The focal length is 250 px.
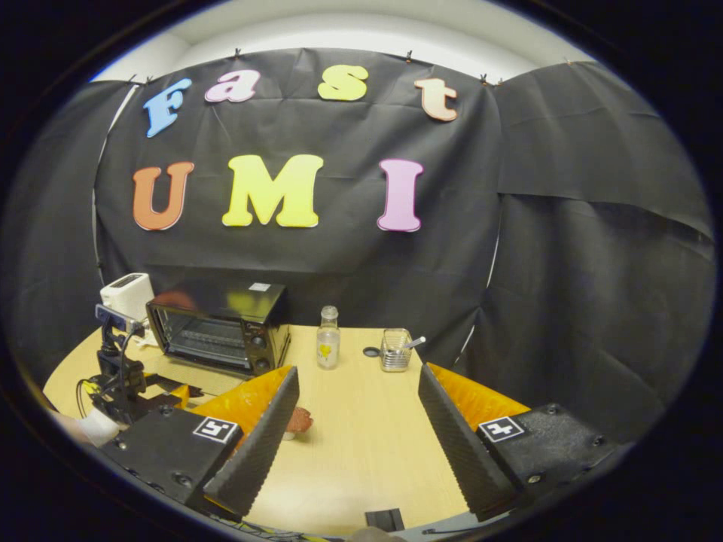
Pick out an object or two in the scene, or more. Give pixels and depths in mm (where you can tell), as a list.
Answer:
- oven (219, 328): 572 mm
- meat (298, 421)

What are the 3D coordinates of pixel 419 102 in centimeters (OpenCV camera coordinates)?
(23.5, -75.1, 70.7)

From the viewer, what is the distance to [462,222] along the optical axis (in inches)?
33.45

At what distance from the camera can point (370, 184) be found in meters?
0.791

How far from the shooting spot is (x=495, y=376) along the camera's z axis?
77.2 centimetres

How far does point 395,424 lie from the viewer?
0.398m

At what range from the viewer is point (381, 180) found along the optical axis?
0.788 m

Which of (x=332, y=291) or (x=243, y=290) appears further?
(x=332, y=291)

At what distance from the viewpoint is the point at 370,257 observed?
85.3cm

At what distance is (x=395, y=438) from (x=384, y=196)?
2.603 ft

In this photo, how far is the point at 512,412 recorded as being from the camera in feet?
0.243

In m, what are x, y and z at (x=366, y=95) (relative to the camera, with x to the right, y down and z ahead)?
(0.026, -0.763, 0.692)

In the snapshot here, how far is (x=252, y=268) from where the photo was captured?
32.08 inches

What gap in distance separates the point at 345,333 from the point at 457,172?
0.783m

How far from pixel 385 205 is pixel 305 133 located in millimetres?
424

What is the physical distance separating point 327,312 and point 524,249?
0.707 m

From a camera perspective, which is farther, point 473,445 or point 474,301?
point 474,301

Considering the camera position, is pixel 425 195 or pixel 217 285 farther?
pixel 425 195
